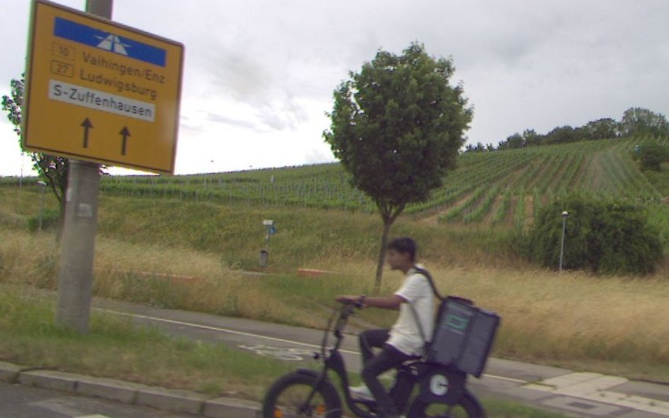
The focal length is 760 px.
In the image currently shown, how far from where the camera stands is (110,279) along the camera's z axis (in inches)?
725

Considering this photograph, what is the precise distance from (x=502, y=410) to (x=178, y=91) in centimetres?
661

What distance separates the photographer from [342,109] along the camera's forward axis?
1778cm

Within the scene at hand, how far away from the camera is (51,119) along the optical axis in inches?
404

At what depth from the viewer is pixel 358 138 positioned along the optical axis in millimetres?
17270

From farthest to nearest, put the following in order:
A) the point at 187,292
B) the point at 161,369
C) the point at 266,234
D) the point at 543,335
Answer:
the point at 266,234 → the point at 187,292 → the point at 543,335 → the point at 161,369

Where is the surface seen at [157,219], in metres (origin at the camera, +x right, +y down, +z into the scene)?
(-12.43, 0.86, 58.13)

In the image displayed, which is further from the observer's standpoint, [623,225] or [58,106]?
[623,225]

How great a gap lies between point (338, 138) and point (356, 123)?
58 centimetres

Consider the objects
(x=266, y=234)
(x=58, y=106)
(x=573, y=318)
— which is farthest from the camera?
(x=266, y=234)

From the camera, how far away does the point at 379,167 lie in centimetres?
1748

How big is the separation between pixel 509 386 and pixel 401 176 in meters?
8.98

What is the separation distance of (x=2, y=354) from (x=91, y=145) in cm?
329

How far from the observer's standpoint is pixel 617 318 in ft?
44.8

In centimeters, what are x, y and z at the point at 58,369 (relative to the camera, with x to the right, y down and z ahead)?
(-255, 147, 761)

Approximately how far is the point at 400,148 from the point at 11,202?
6140 cm

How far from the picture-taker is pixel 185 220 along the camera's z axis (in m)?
56.8

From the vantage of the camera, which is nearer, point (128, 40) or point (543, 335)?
point (128, 40)

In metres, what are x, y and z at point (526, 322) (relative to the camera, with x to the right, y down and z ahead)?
(3.23, 1.85, 12.45)

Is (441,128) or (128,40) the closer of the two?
(128,40)

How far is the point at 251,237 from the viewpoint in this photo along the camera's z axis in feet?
165

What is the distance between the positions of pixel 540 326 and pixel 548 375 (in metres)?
2.87

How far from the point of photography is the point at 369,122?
1772cm
